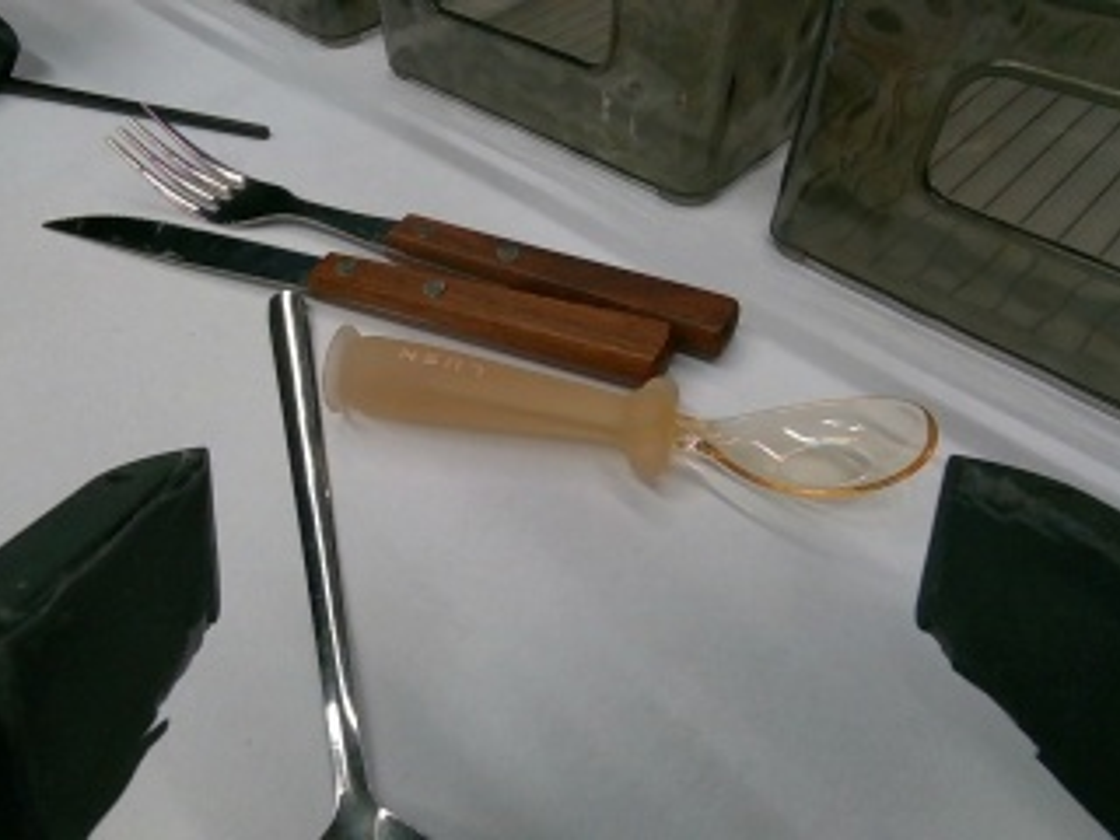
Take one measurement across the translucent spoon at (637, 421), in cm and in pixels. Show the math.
Real span: about 13.2 cm
Endpoints: (327, 381), (924, 459)
Span in the image = sqrt((924 - 327)^2 + (459 - 381)^2) = 602 px
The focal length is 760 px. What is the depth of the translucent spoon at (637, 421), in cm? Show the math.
Depth = focal length * real span / span in the image = 760 * 13.2 / 602 = 16.7 cm
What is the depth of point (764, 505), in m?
0.157
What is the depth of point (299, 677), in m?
0.141
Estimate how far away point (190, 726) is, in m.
0.137
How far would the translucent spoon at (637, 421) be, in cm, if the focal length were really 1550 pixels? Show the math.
Depth = focal length * real span / span in the image = 1550 * 13.2 / 602 = 34.0 cm
